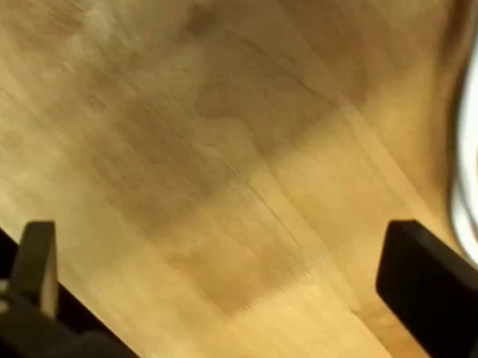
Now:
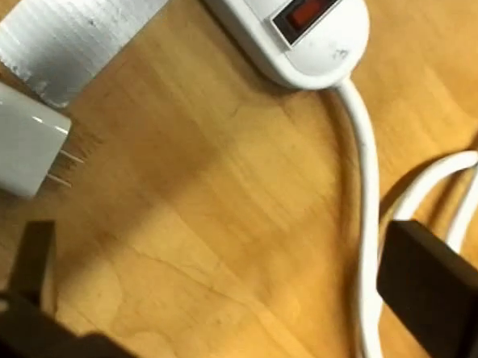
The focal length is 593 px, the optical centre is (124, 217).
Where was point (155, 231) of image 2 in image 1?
[246, 9]
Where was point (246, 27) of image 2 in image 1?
out of view
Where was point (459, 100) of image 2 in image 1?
out of view
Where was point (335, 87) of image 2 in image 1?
out of view
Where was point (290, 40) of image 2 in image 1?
out of view
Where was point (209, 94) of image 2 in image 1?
out of view
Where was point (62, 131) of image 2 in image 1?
out of view
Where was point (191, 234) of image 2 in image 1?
[284, 17]
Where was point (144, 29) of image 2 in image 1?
out of view
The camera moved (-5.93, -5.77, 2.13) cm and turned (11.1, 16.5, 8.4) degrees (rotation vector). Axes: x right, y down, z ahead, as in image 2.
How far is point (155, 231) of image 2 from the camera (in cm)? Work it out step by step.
Match in image 1: (246, 9)
Lens distortion: small
Corrected for the turn = (246, 9) rotated by (-11.1, -16.5, -8.4) degrees = (50, 131)
Disparity in x = 50 - 155 = -105 px
Pixels from centre = 50 - 124 = -74 px
Depth = (focal length * move right - pixels from centre * move ahead) / disparity = (593 * (-5.93) - (-74) * 2.13) / (-105) = (-3516.49 - (-157.62)) / (-105) = -3358.87 / (-105) = 32.0 cm
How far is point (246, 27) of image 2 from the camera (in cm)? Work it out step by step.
Match in image 1: out of view, so can't triangulate
Estimated depth ≈ 27.1 cm
